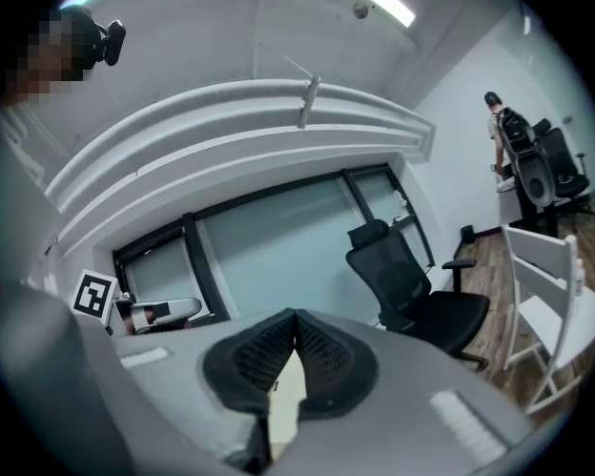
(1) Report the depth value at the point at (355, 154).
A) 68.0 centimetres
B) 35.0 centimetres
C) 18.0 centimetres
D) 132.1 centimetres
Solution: D)
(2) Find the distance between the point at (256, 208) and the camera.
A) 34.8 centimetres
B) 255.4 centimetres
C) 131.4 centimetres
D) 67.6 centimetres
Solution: C)
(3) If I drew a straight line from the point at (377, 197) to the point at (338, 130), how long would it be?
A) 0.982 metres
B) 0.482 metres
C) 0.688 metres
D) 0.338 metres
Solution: A)
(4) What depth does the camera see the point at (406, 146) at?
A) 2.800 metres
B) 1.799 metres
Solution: B)
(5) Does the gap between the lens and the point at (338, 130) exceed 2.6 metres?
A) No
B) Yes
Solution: A)
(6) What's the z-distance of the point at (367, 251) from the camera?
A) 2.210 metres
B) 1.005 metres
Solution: B)
